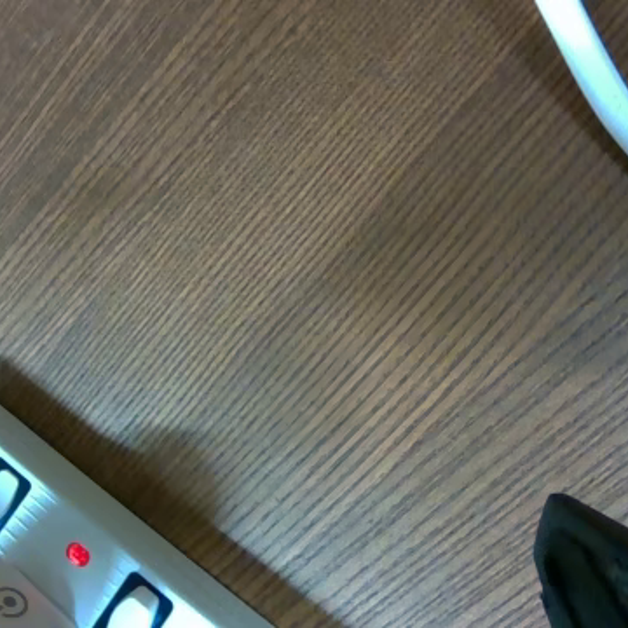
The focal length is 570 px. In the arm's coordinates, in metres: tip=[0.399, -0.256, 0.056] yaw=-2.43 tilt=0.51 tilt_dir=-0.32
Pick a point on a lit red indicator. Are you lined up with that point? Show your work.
Lit red indicator: pixel (77, 557)
Going straight down, the gripper lands at: (329, 440)
Error right in the picture: about -0.068 m
Error up in the picture: about -0.034 m
Picture right, in the arm's axes = (cos(yaw), sin(yaw)) = (cos(-2.43), sin(-2.43)) = (-0.757, -0.653)
Picture up, in the arm's axes = (-sin(yaw), cos(yaw)) = (0.653, -0.757)
Move = error right * picture right + error up * picture up = -0.068 * (-0.757, -0.653) + (-0.034) * (0.653, -0.757) = (0.029, 0.070) m
New position = tip + move = (0.399, -0.256) + (0.029, 0.070) = (0.428, -0.186) m
Length of the move = sqrt(0.029^2 + 0.070^2) = 0.076 m
Lined up (within 0.02 m)? 0.076 >= 0.02, so no
